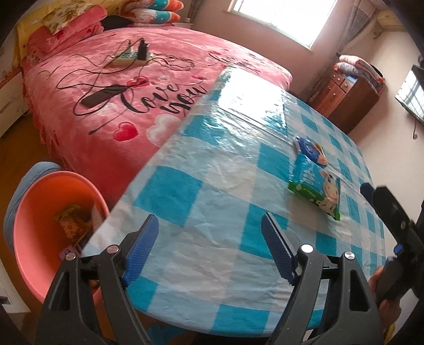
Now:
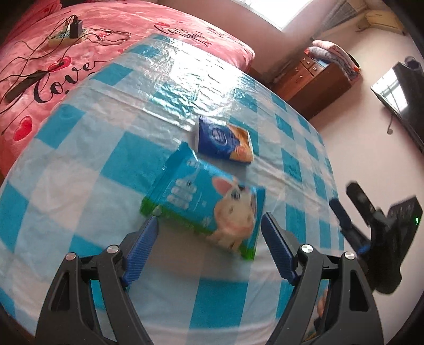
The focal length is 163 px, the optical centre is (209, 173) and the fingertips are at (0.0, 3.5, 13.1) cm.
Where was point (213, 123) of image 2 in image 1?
[304, 140]
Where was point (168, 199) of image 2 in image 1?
[304, 179]
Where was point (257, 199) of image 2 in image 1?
[337, 184]
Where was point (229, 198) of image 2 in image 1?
[327, 181]
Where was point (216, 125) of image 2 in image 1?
[305, 141]
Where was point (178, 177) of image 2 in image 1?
[304, 169]
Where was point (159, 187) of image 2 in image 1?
[296, 174]
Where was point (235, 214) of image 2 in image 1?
[330, 190]
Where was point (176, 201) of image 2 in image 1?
[308, 180]
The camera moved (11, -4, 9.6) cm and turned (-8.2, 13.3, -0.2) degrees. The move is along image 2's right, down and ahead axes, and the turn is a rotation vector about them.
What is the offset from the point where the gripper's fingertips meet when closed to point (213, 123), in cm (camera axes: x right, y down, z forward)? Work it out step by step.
Match in image 1: (304, 140)
Lens distortion: too large to triangulate
Depth ≈ 19.0 cm
Right of the camera ≈ 0.5 cm
Down from the camera ≈ -6.0 cm
Offset = (right, down, depth) - fingertips = (0.5, -6.0, 19.0) - (0.0, 3.5, 13.1) = (0.5, -9.5, 5.9) cm
Between the fingers? no
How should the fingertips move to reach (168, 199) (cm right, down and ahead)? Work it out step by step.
Match in image 1: (304, 179)
Lens distortion: too large to triangulate
Depth ≈ 11.9 cm
Right of the camera = (x - centre x) × depth / focal length = (168 - 209) × 11.9 / 163 = -3.0 cm
Down from the camera = (y - centre y) × depth / focal length = (199 - 173) × 11.9 / 163 = 1.9 cm
Offset = (right, down, depth) - fingertips = (-3.0, 1.9, 11.9) - (0.0, 3.5, 13.1) = (-3.0, -1.6, -1.2) cm
Between the fingers? maybe
